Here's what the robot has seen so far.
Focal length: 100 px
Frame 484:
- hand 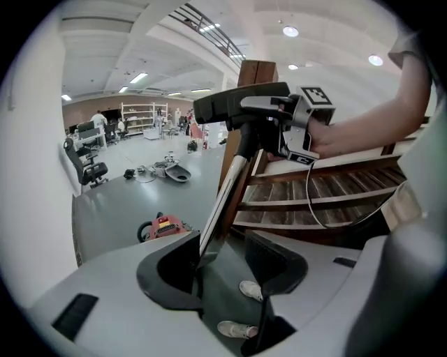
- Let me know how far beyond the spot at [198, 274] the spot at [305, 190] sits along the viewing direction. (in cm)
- 51.0 cm.
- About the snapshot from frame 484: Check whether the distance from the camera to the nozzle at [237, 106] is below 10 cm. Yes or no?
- No.
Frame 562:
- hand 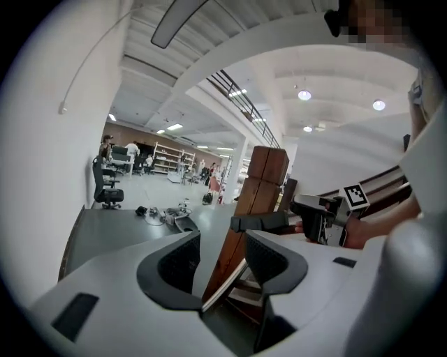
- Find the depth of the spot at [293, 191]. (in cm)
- 155.6 cm.
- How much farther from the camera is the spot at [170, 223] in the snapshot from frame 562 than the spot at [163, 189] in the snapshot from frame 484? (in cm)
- 21.7 cm.
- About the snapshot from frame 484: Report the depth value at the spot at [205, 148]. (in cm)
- 363.6 cm.
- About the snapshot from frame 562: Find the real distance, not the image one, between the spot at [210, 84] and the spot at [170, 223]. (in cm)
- 290.5 cm.
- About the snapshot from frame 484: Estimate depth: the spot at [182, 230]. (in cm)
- 57.0 cm.
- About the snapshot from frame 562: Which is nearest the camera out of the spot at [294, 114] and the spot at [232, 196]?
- The spot at [232, 196].
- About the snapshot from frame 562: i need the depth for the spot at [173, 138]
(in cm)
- 564.8 cm.
